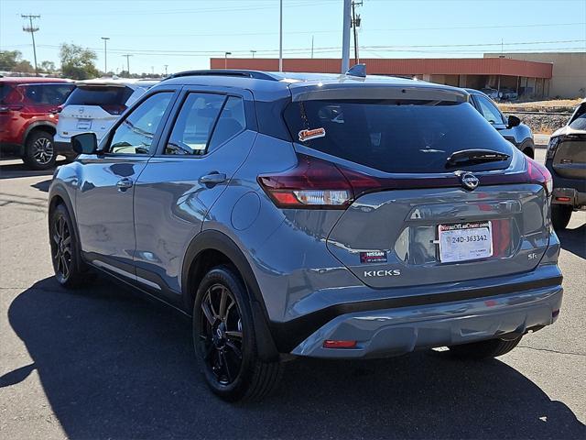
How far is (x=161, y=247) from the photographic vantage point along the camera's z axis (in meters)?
4.36

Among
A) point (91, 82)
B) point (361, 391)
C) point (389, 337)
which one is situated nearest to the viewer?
point (389, 337)

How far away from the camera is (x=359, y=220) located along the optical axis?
325cm

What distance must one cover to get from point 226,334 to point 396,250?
1125mm

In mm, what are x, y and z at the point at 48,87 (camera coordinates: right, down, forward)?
(-5367, -2910, 15016)

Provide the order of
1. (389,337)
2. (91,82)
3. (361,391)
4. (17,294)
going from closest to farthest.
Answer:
(389,337) < (361,391) < (17,294) < (91,82)

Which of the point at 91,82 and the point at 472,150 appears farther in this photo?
the point at 91,82

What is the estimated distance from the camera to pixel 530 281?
12.0 ft

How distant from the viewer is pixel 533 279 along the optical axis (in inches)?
145

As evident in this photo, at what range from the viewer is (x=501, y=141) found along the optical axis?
12.7 ft

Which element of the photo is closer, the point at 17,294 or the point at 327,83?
the point at 327,83

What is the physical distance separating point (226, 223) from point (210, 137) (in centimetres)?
71

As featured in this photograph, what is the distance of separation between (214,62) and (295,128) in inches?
2785

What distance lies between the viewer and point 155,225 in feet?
14.5

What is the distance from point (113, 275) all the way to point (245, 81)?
2.00 m

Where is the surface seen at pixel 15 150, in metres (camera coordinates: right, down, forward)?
(-5.92, -1.47, 14.55)

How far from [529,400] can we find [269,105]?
2.23 meters

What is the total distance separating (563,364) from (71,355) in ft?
10.6

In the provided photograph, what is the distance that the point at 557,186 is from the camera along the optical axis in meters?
8.18

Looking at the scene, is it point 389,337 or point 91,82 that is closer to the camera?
point 389,337

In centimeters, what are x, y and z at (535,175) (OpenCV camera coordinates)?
(134, -25, 378)

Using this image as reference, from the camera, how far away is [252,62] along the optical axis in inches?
2800

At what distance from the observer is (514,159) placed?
3801mm
